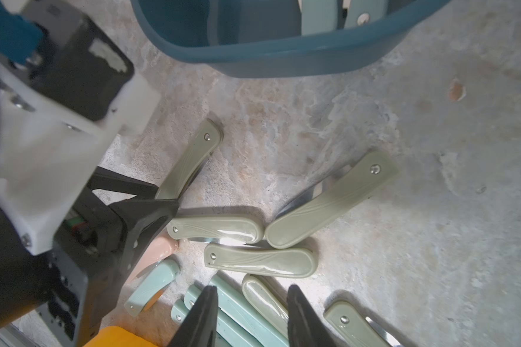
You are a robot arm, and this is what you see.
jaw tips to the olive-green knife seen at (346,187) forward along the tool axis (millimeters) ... 60
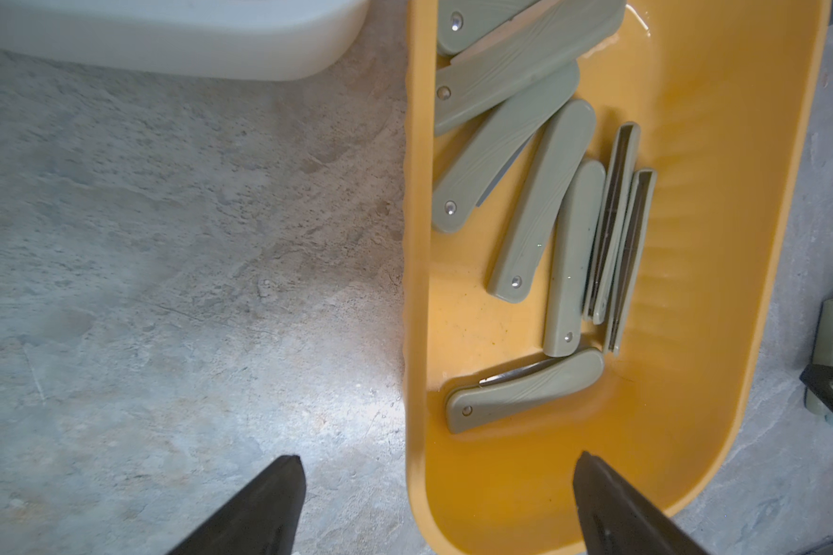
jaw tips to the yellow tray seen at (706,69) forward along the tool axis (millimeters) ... 123
